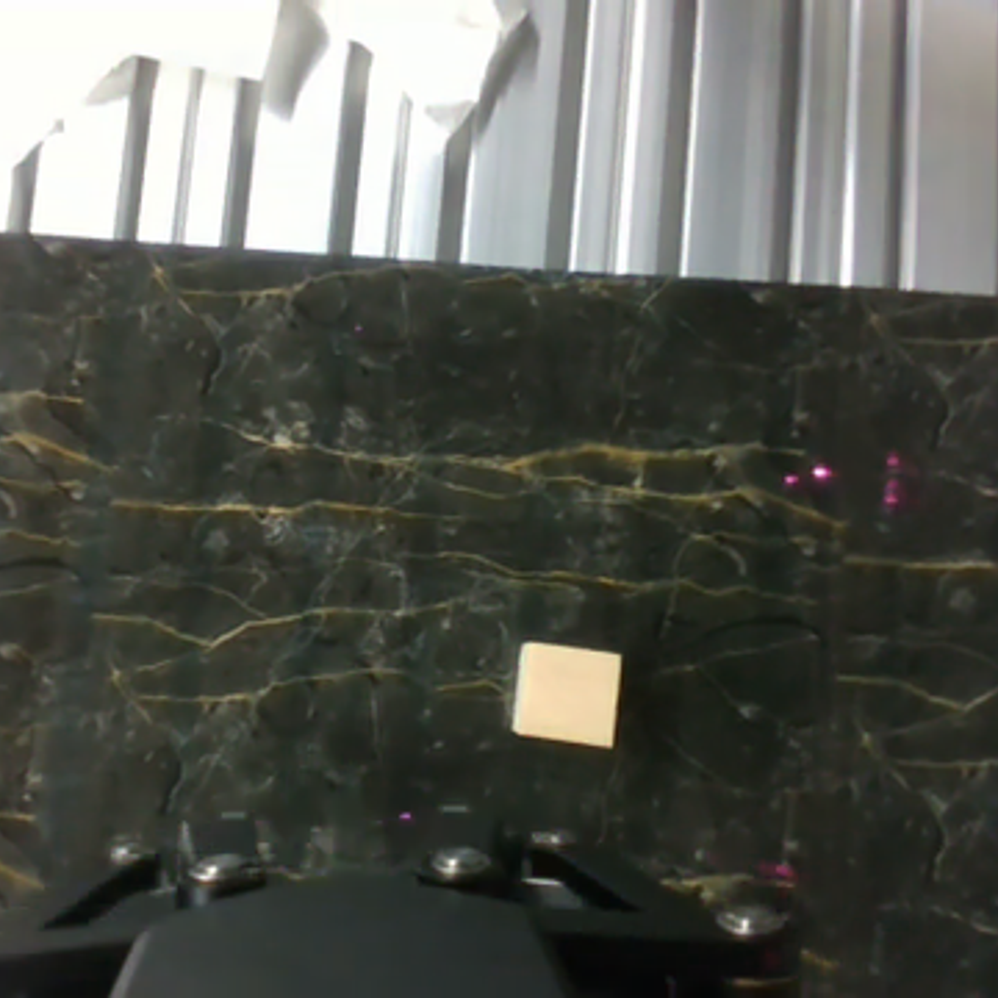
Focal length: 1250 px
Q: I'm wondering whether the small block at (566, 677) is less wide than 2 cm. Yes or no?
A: no
